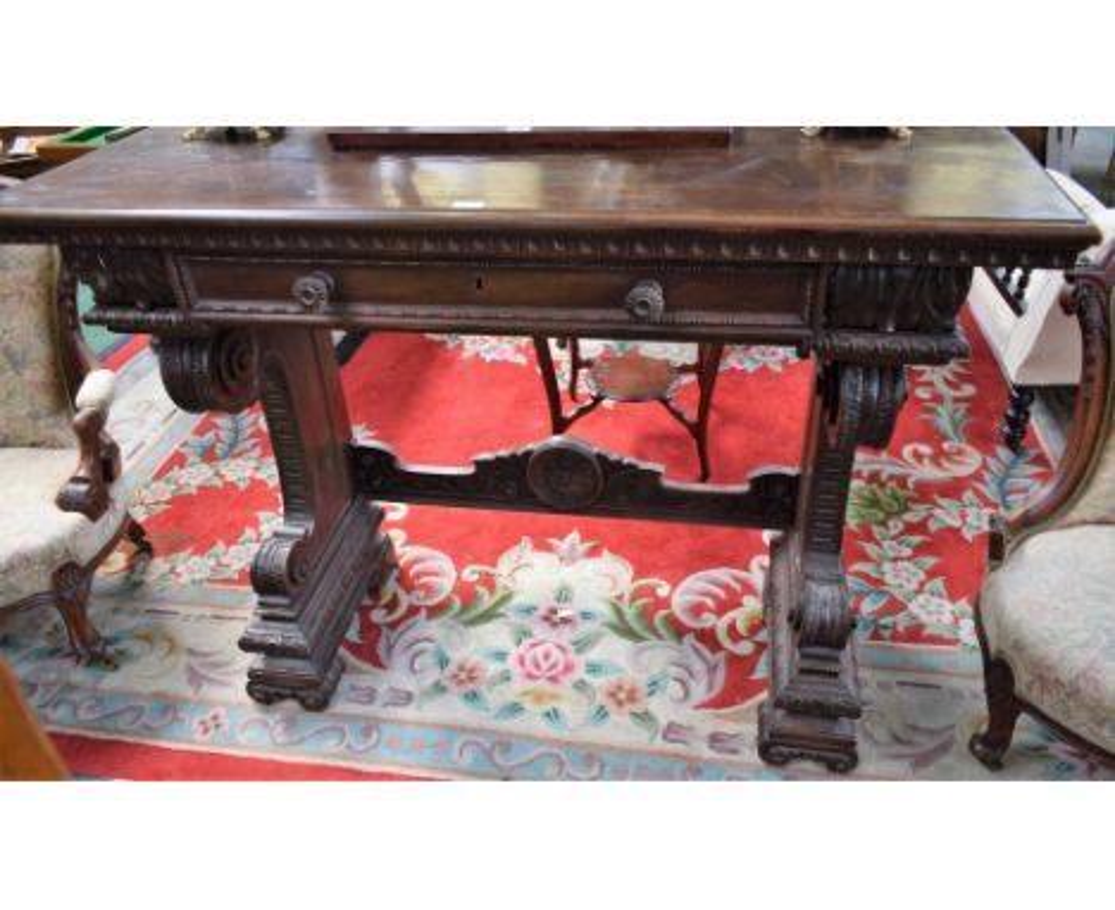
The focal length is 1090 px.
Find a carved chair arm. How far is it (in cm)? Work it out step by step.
Location: (91, 451)
Endpoints: (86, 515), (98, 370)
Apparent size = sqrt((98 - 86)**2 + (515 - 370)**2) = 145 px
Actual size ~ 24.2 cm
Distance = focal length * actual size / apparent size = 1090 * 24.2 / 145 = 181.9 cm
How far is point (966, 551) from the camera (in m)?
2.115
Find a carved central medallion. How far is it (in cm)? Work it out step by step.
Location: (565, 475)
Endpoints: (532, 456), (599, 494)
Apparent size = sqrt((599 - 532)**2 + (494 - 456)**2) = 77 px
Actual size ~ 13.1 cm
Distance = focal length * actual size / apparent size = 1090 * 13.1 / 77 = 185.4 cm
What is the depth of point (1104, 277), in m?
1.460
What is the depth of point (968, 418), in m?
2.531
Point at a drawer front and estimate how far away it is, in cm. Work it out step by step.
Location: (508, 296)
Endpoints: (189, 291), (808, 306)
Apparent size = sqrt((808 - 189)**2 + (306 - 291)**2) = 619 px
Actual size ~ 80.6 cm
Distance = focal length * actual size / apparent size = 1090 * 80.6 / 619 = 141.9 cm
